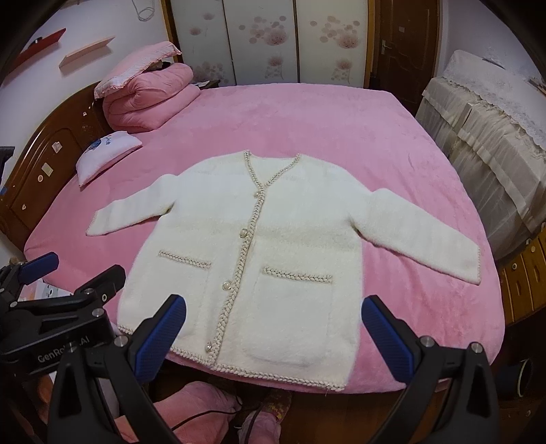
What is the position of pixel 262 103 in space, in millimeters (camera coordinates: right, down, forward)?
(-63, -728, 1001)

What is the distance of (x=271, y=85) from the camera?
4.033 feet

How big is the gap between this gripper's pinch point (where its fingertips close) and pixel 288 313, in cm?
25.6

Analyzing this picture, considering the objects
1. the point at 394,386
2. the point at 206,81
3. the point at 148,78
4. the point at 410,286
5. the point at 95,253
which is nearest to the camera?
the point at 394,386

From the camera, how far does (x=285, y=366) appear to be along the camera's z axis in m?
0.313

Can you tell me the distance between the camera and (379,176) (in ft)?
1.815

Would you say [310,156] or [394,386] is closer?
[394,386]

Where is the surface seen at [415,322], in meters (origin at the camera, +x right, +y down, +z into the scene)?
(0.278, 0.173, 0.311)

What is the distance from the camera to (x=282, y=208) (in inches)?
19.63

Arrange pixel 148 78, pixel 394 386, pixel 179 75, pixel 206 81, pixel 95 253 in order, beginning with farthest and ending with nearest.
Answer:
pixel 206 81, pixel 179 75, pixel 148 78, pixel 95 253, pixel 394 386

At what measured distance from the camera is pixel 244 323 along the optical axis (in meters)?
0.349

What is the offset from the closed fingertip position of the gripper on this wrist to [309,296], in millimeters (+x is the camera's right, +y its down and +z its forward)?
(65, 79, 246)

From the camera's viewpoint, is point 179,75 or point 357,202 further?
point 179,75

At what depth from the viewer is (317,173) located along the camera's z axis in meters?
0.571

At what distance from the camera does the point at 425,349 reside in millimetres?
62

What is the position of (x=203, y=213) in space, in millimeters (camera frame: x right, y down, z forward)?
(-176, -51, 506)

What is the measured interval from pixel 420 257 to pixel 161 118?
141.1cm

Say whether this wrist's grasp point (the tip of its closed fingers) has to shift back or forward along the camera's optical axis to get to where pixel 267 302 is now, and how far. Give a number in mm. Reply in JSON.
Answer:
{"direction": "forward", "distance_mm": 244}

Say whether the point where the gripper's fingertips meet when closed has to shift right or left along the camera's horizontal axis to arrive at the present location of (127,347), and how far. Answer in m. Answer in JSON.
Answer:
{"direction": "left", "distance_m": 0.064}

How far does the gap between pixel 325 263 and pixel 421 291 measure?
22.3 centimetres

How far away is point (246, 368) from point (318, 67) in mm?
2265

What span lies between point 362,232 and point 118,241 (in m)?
0.657

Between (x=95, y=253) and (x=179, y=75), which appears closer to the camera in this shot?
(x=95, y=253)

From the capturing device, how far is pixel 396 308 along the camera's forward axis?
337 mm

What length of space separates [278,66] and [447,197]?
1.948 meters

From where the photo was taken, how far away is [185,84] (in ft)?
3.616

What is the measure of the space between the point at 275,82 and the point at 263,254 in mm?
2053
